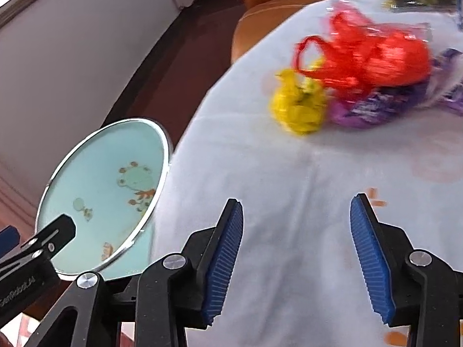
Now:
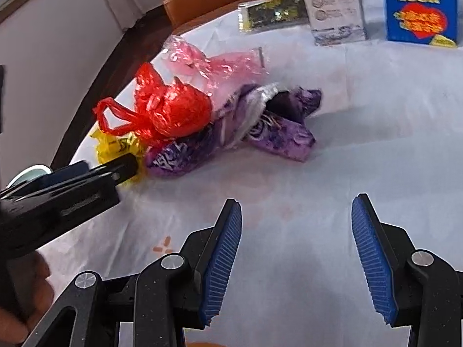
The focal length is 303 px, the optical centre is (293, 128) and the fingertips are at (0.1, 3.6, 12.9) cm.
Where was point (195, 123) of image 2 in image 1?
[422, 73]
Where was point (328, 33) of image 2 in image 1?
out of view
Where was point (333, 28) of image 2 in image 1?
out of view
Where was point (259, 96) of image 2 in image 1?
out of view
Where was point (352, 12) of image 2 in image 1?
out of view
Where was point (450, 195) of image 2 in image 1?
out of view
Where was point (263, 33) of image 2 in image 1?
[410, 13]
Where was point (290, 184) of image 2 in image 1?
out of view
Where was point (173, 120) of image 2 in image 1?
[406, 65]
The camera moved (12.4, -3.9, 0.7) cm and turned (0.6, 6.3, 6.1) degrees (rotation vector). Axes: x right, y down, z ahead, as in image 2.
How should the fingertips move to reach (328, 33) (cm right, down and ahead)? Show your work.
In image 1: out of view, so can't triangulate
Depth by eye ~ 29.6 cm
Right of the camera ~ 3.6 cm
Down from the camera ~ -9.6 cm
From the fingertips = (right, down, depth) - fingertips = (3.6, -9.6, 29.6) - (0.1, 3.6, 12.9) = (3.5, -13.2, 16.7) cm
Between the fingers? no
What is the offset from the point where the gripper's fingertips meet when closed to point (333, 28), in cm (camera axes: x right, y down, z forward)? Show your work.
In image 1: out of view, so can't triangulate
Depth by eye ~ 29.1 cm
Right of the camera ~ 4.0 cm
Down from the camera ~ -10.1 cm
From the fingertips = (right, down, depth) - fingertips = (4.0, -10.1, 29.1) - (0.1, 3.6, 12.9) = (3.9, -13.7, 16.2) cm
Between the fingers? no
